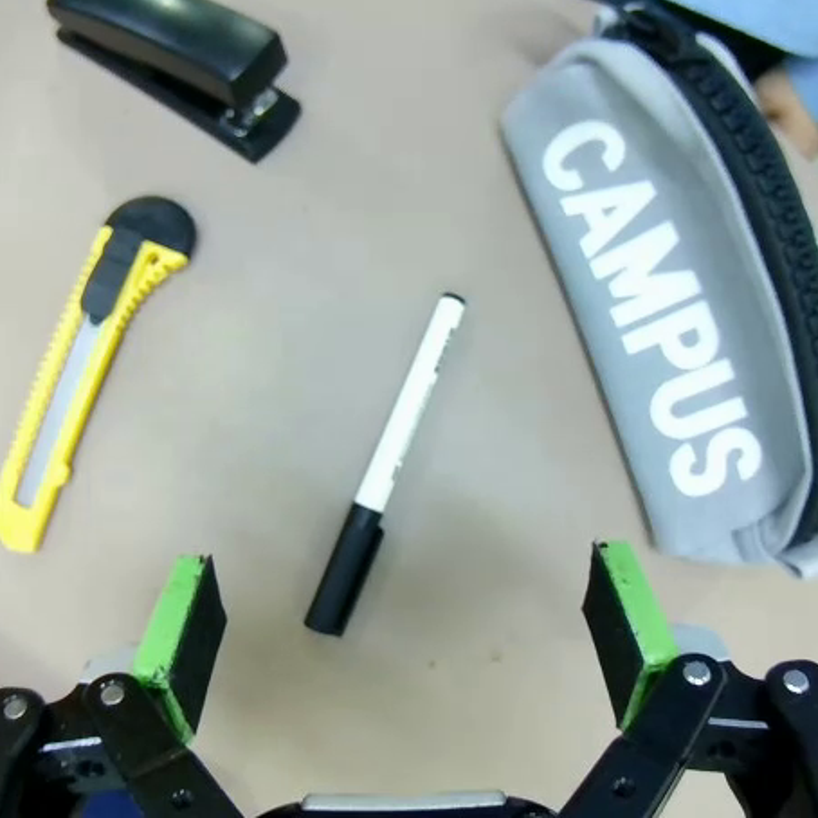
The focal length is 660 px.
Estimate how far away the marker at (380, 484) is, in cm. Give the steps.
Actual size ≈ 13.7 cm
Edges: (321, 631), (458, 296)
Size in pixels = √((458 - 321)² + (631 - 296)²) = 362 px
Depth = focal length · actual size / size in pixels = 660 · 13.7 / 362 = 25.0 cm
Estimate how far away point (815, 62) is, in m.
0.322
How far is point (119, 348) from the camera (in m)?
0.241
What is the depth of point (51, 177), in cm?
24.3
